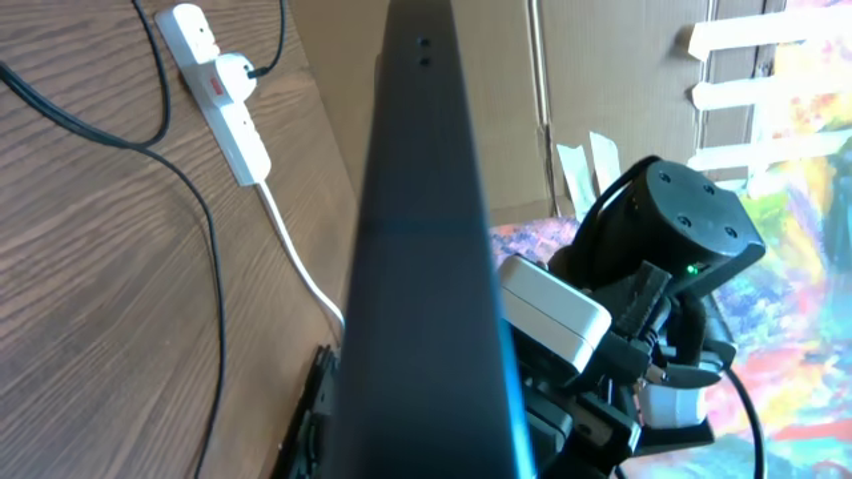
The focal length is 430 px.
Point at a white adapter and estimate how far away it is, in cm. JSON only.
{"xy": [214, 72], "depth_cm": 46.0}
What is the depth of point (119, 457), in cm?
32.8
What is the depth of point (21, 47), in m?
0.310
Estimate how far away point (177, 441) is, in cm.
38.4
